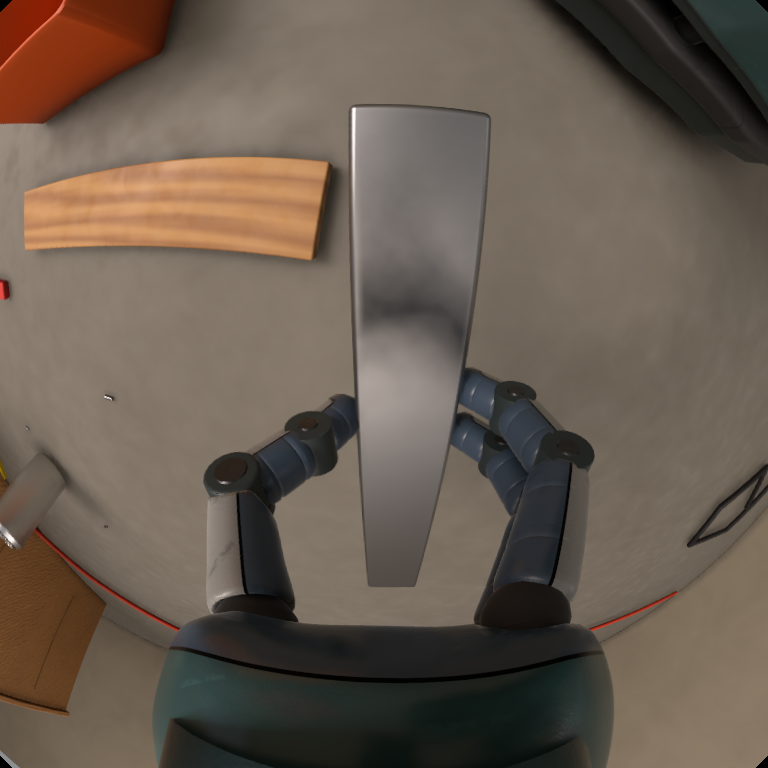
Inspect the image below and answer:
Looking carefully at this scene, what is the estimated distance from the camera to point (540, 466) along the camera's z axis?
0.220 ft

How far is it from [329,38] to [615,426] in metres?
0.509

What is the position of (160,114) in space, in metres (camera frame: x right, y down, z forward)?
(-0.207, -0.250, 0.171)

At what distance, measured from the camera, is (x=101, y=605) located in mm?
1069

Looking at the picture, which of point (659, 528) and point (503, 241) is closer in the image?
point (503, 241)

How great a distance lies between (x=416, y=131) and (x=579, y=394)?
33.4 cm

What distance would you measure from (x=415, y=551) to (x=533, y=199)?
0.905ft

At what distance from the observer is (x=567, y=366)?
0.294 meters

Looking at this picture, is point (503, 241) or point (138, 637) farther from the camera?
point (138, 637)

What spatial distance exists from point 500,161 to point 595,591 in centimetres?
98.7

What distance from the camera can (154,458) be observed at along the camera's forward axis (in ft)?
1.243

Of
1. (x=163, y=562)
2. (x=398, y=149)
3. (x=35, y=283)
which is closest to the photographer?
(x=398, y=149)

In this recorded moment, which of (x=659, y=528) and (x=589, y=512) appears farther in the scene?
(x=659, y=528)

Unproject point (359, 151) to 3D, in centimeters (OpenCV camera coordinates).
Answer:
(-0.6, -5.5, 6.3)

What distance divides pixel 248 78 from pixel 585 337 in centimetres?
39.5

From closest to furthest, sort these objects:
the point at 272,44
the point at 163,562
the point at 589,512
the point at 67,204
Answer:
the point at 272,44 → the point at 67,204 → the point at 589,512 → the point at 163,562

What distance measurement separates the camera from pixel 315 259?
0.251 m

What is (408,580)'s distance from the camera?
0.193 metres

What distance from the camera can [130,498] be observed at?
17.36 inches

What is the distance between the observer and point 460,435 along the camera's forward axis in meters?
0.112

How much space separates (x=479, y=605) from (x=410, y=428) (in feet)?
0.209

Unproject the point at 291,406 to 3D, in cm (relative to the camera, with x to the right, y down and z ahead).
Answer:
(-9.6, 2.3, 32.4)

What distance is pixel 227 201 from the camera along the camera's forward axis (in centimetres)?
20.8
